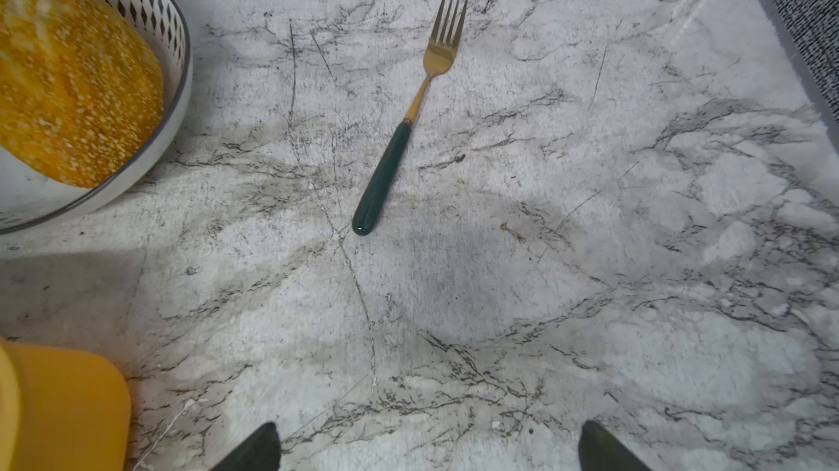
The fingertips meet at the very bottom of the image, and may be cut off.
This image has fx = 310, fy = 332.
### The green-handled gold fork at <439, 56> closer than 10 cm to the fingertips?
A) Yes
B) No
B

